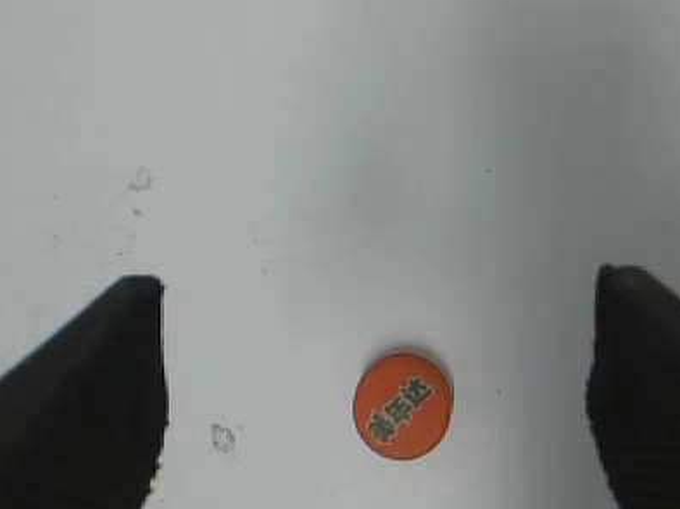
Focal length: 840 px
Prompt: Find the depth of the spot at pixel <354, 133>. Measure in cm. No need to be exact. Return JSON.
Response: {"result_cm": 26}

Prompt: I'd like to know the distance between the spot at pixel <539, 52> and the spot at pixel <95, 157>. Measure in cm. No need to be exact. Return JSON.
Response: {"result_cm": 14}

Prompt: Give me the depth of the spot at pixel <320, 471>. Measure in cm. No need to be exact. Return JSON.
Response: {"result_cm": 26}

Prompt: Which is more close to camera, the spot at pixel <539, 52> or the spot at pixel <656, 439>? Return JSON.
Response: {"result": "spot at pixel <656, 439>"}

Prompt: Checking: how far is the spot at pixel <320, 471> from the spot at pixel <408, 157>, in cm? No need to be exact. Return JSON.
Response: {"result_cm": 10}

